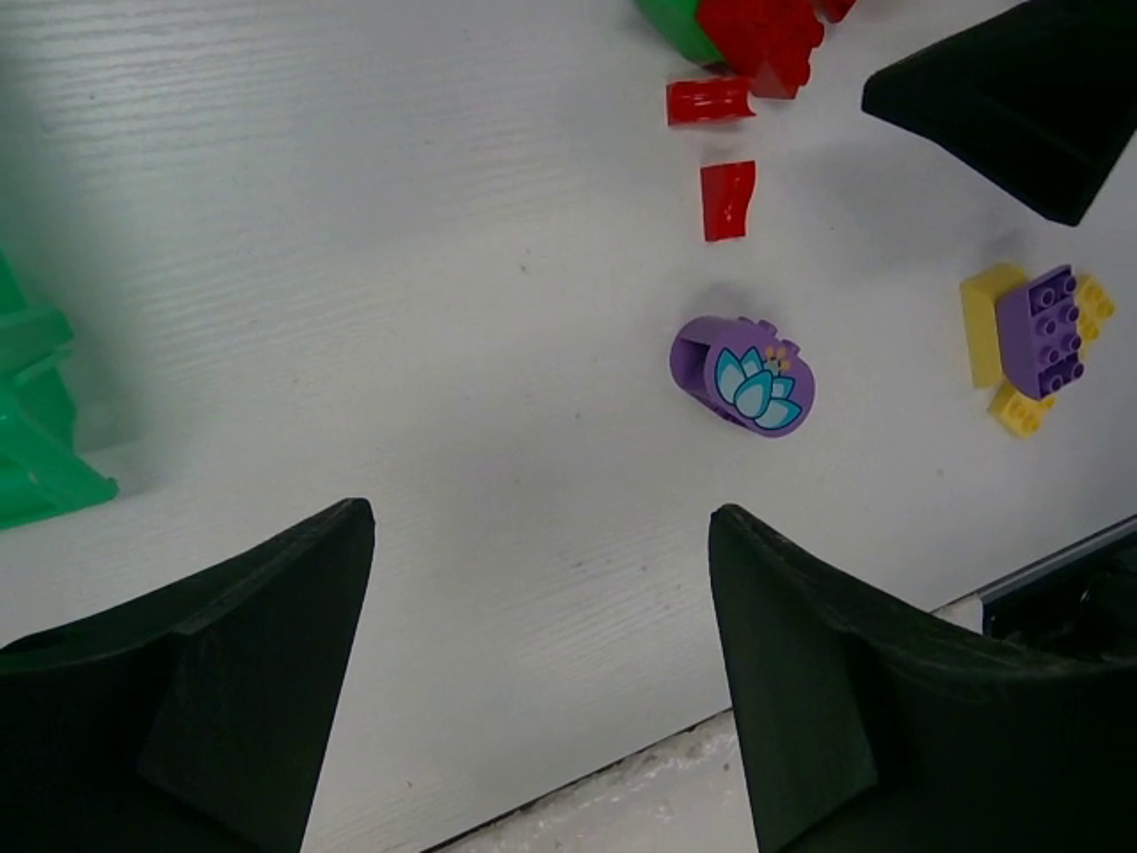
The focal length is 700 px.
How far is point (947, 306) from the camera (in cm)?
37.0
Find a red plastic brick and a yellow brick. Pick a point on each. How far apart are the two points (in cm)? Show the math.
Red plastic brick: pixel (729, 185), depth ≈ 29.4 cm
Yellow brick: pixel (981, 292), depth ≈ 36.1 cm
Offset in the image plane ≈ 15.3 cm
Depth offset = 36.1 - 29.4 = 6.7 cm
Straight-line distance = √(offset in the image plane² + depth offset²) = √(15.3² + 6.7²) = 16.7 cm
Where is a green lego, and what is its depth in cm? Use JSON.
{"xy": [45, 480], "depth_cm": 19.9}
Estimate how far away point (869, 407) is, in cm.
36.7
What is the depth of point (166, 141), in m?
0.231
